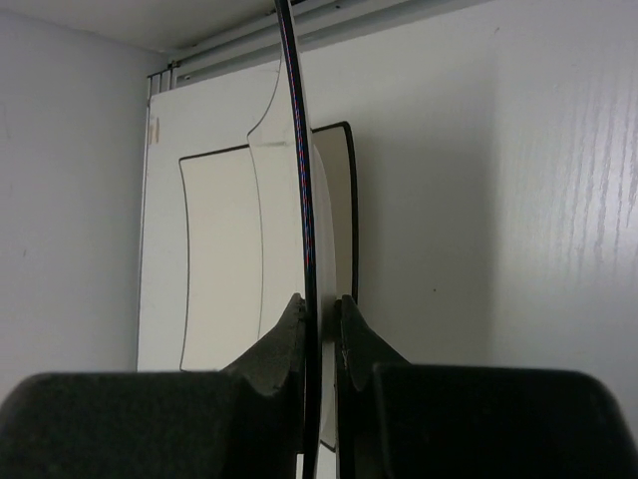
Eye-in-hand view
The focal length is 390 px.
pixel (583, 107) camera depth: 178 mm.
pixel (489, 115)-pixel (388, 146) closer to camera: Pixel (489, 115).
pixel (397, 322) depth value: 247 mm.
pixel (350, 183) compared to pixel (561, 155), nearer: Pixel (561, 155).
